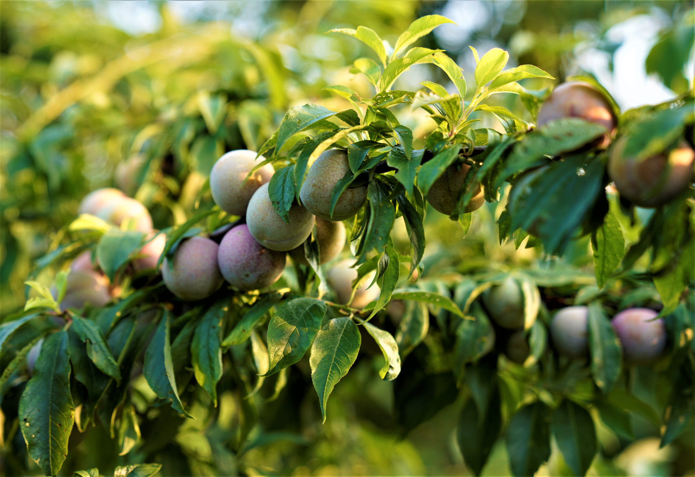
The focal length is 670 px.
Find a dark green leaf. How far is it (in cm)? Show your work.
Position in the image: (333, 355)
Opposite edges: (323, 421), (345, 316)
Apparent span = √((345 − 323)² + (421 − 316)²) = 107 px
Actual span ≈ 6.8 cm
Depth = focal length × actual span ÷ apparent span = 670 × 6.8 ÷ 107 = 42.6 cm
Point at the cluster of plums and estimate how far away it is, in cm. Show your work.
Position in the image: (575, 328)
Opposite edges: (488, 313), (664, 342)
Apparent span = √((664 − 488)² + (342 − 313)²) = 178 px
Actual span ≈ 15.2 cm
Depth = focal length × actual span ÷ apparent span = 670 × 15.2 ÷ 178 = 57.2 cm
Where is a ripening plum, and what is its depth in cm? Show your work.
Position in the image: (580, 107)
Opposite edges: (547, 96), (617, 121)
Apparent span = √((617 − 547)² + (121 − 96)²) = 74 px
Actual span ≈ 4.2 cm
Depth = focal length × actual span ÷ apparent span = 670 × 4.2 ÷ 74 = 38.0 cm
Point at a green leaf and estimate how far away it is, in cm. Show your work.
Position in the image: (208, 348)
Opposite edges: (215, 302), (215, 406)
Apparent span = 406 − 302 = 104 px
Actual span ≈ 7.3 cm
Depth = focal length × actual span ÷ apparent span = 670 × 7.3 ÷ 104 = 47.0 cm
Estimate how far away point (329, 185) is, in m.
0.410
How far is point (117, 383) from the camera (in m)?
0.492
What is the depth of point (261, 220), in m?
0.443
